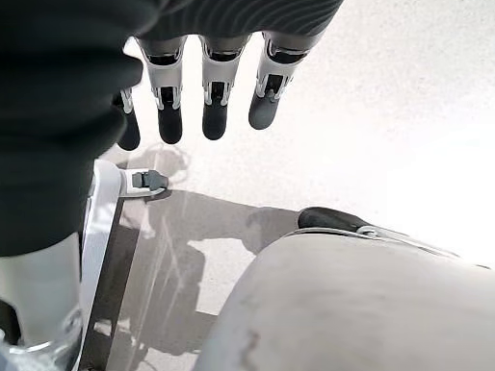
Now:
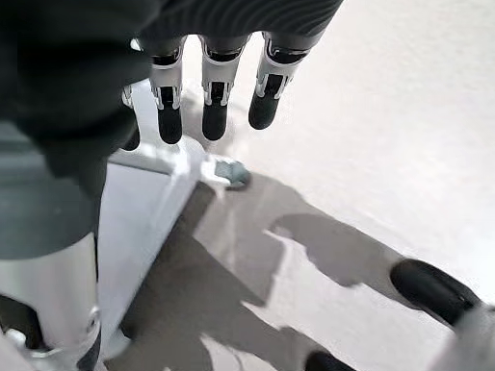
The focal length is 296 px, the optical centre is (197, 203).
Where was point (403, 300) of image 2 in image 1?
hidden
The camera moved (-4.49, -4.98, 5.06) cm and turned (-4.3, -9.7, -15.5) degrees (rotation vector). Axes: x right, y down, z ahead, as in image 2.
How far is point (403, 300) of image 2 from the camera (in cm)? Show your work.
Same point in image 1: hidden, so can't triangulate
Depth by eye ≈ 54.8 cm
